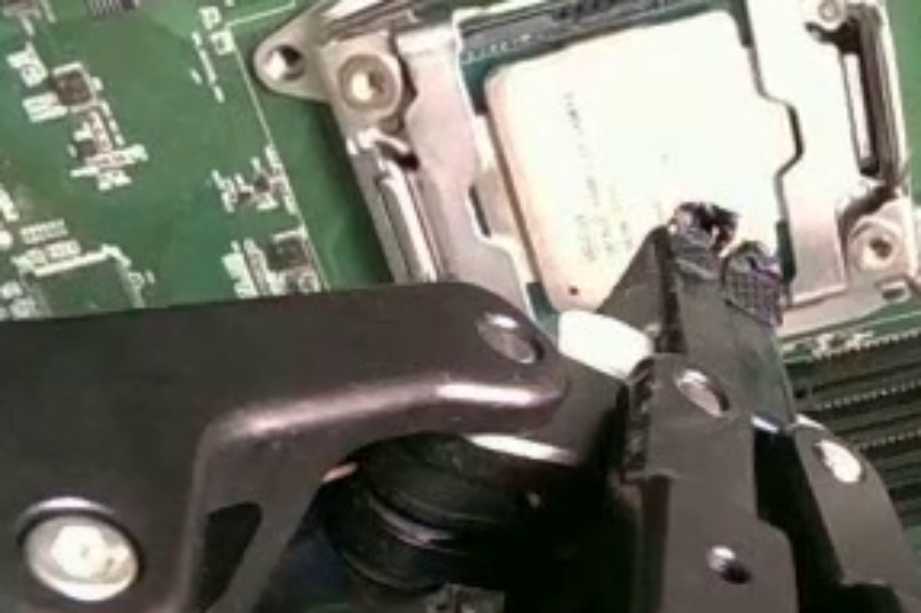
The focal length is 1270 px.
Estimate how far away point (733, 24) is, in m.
0.186
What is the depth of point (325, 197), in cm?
20.3
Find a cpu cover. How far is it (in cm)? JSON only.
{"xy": [845, 1], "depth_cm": 18.9}
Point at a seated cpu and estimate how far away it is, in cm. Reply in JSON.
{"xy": [636, 162], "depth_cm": 19.4}
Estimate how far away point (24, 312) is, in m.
0.210
